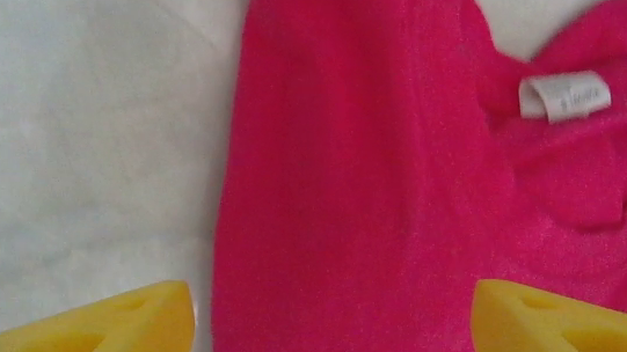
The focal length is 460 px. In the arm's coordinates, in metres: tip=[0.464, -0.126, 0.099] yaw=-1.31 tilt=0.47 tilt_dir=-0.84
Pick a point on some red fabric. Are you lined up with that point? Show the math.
Red fabric: at (347, 299)
Where the gripper would land: (243, 188)
Offset right in the picture ~ 0.031 m
Offset up in the picture ~ -0.042 m
Picture right, in the arm's axes = (cos(yaw), sin(yaw)) = (cos(-1.31), sin(-1.31)) = (0.258, -0.966)
Picture up, in the arm's axes = (-sin(yaw), cos(yaw)) = (0.966, 0.258)
Move = offset right * picture right + offset up * picture up = 0.031 * (0.258, -0.966) + (-0.042) * (0.966, 0.258) = (-0.033, -0.041) m
Goal = tip + move = (0.464, -0.126) + (-0.033, -0.041) = (0.431, -0.167) m
Distance to move = sqrt((-0.033)**2 + (-0.041)**2) = 0.053 m
Lined up (within 0.02 m)? 0.053 >= 0.02, so no
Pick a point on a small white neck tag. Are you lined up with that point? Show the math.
Small white neck tag: at (570, 95)
Where the gripper would land: (243, 188)
Offset right in the picture ~ 0.130 m
Offset up in the picture ~ 0.025 m
Picture right, in the arm's axes = (cos(yaw), sin(yaw)) = (cos(-1.31), sin(-1.31)) = (0.258, -0.966)
Picture up, in the arm's axes = (-sin(yaw), cos(yaw)) = (0.966, 0.258)
Move = offset right * picture right + offset up * picture up = 0.130 * (0.258, -0.966) + 0.025 * (0.966, 0.258) = (0.058, -0.119) m
Goal = tip + move = (0.464, -0.126) + (0.058, -0.119) = (0.522, -0.245) m
Distance to move = sqrt(0.058**2 + (-0.119)**2) = 0.132 m
Lined up (within 0.02 m)? 0.132 >= 0.02, so no
